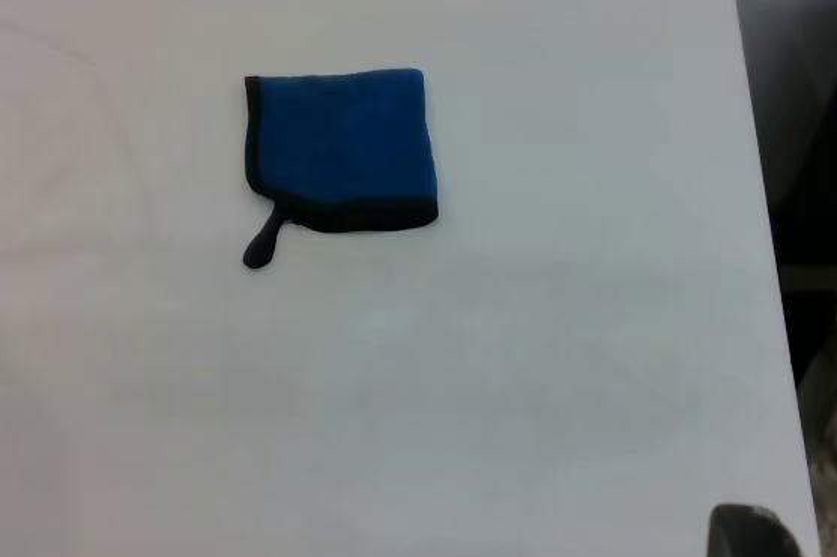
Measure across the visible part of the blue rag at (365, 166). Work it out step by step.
Actual span ≈ 11.3 cm
Endpoints: (247, 172), (433, 163)
Apparent span = √((433 − 247)² + (172 − 163)²) = 186 px
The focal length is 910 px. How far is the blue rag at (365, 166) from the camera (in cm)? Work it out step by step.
Depth = focal length × actual span / apparent span = 910 × 11.3 / 186 = 55.3 cm
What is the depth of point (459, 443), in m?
0.487
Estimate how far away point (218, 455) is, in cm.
47.6
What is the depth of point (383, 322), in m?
0.519
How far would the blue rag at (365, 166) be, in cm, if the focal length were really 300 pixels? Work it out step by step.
Depth = focal length × actual span / apparent span = 300 × 11.3 / 186 = 18.2 cm
